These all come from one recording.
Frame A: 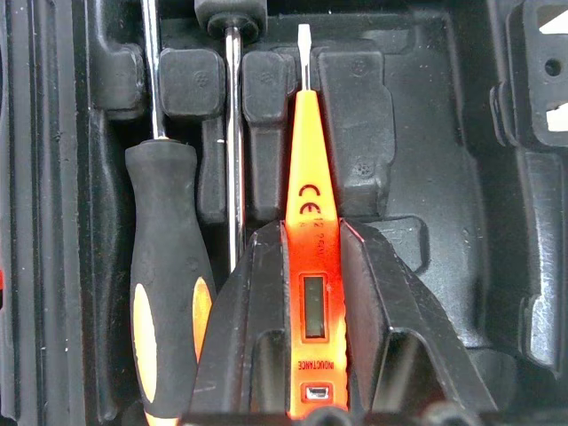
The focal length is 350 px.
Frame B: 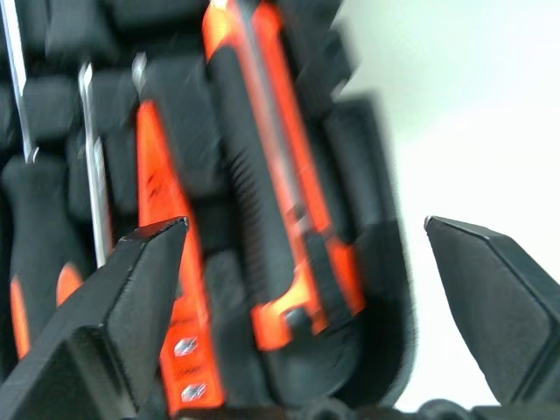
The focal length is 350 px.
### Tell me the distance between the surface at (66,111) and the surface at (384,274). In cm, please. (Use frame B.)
11.9

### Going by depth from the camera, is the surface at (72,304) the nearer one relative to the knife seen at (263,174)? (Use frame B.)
Yes.

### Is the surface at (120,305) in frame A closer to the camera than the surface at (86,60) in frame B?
Yes.

